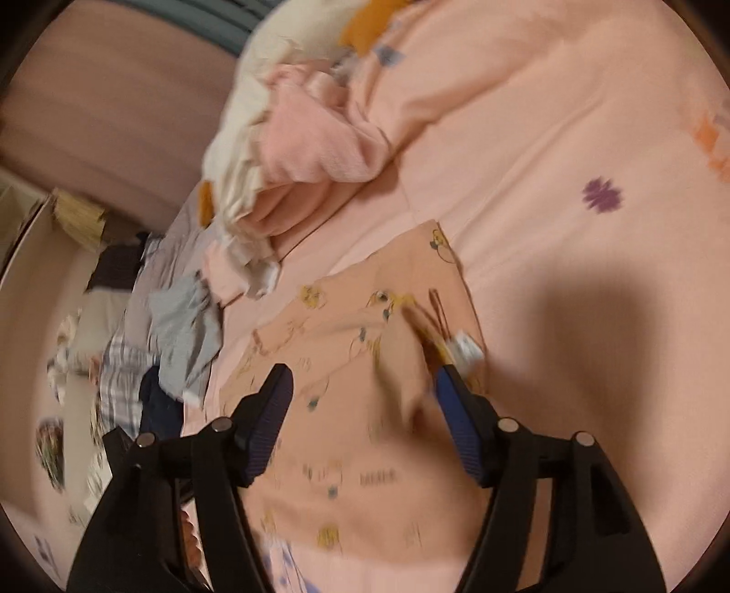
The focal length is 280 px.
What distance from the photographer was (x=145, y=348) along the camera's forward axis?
26.81 inches

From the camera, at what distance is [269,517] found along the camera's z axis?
217mm

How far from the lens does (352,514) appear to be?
0.520 feet

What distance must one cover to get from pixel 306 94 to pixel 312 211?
0.432 feet

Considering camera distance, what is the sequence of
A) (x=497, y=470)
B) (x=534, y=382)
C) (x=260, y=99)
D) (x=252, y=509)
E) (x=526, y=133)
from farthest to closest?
(x=252, y=509)
(x=260, y=99)
(x=526, y=133)
(x=534, y=382)
(x=497, y=470)

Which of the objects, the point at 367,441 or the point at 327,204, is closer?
the point at 367,441

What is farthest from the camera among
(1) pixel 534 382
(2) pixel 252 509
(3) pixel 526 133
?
(2) pixel 252 509

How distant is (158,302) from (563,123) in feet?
2.398

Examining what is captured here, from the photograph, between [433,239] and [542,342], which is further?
[433,239]

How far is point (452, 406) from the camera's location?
93 mm

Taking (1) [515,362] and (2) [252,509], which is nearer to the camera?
(1) [515,362]

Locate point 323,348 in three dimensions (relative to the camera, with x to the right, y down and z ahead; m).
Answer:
(-0.037, 0.044, 0.242)

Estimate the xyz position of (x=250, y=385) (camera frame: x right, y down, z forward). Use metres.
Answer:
(-0.146, 0.110, 0.322)

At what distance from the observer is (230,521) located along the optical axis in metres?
0.040

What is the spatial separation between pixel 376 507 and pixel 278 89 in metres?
0.351

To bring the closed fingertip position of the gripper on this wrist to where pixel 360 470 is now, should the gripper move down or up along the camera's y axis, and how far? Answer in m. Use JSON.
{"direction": "down", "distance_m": 0.084}

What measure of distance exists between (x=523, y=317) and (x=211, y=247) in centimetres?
47.5

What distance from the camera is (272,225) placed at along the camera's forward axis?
11.91 inches

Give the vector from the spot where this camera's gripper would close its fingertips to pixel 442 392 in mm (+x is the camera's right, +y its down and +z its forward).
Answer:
(30, 1, -24)

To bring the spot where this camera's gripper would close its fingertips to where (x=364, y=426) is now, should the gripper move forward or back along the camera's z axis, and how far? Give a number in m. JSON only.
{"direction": "forward", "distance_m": 0.053}

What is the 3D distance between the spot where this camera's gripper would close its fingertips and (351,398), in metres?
0.079

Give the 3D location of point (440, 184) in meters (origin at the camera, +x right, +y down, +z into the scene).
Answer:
(0.059, -0.091, 0.205)

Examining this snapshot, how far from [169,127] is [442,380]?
1.347 meters

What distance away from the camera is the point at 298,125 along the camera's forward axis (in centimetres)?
19.3

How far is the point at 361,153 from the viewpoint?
0.208 meters

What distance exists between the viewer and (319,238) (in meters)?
0.311
